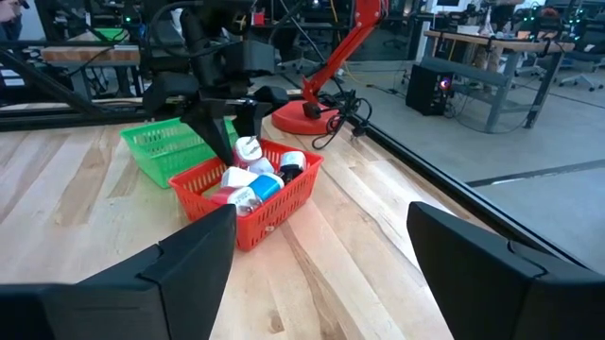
Estimate the distance between the camera and the spot at [488, 42]. Tell me briefly.
It's roughly 9.6 ft from the lens.

Verify: the spot at [450, 45] has smaller depth from the camera than the spot at [32, 138].
No

Between the spot at [376, 84] and the spot at [371, 43], what's the distance? Tell me briefly.
Approximately 3.5 ft.

i need the depth for the spot at [363, 241]
Tell me briefly.
It's roughly 1.1 ft from the lens.

Guess how far the spot at [371, 43] is from the lens. Tell me briefly.
Approximately 16.8 ft.

What's the distance to the spot at [376, 84] from the camera position? Tell me briefly.
Somewhere near 14.7 ft.

